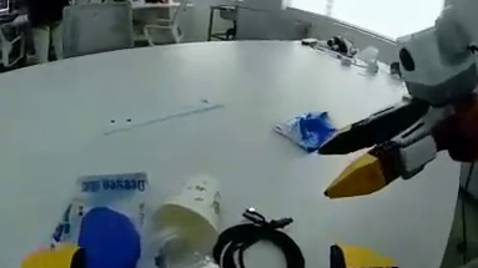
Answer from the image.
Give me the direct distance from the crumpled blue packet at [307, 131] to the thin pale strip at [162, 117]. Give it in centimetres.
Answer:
31.0
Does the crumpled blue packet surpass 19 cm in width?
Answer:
Nope.
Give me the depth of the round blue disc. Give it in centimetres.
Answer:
25.9
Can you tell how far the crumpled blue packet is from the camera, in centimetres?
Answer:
53.5
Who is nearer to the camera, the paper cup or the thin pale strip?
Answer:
paper cup
